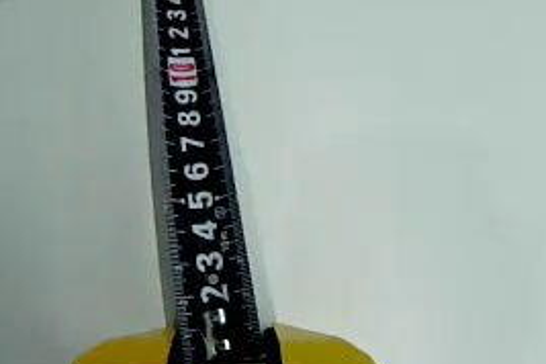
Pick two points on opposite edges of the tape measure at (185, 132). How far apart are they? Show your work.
Real span ≈ 2.4 cm
Opposite edges: (152, 139), (223, 126)
Apparent span = sqrt((223 - 152)^2 + (139 - 126)^2) = 72 px
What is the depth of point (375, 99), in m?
0.16
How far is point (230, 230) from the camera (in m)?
0.13
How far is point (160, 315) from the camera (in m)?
0.13
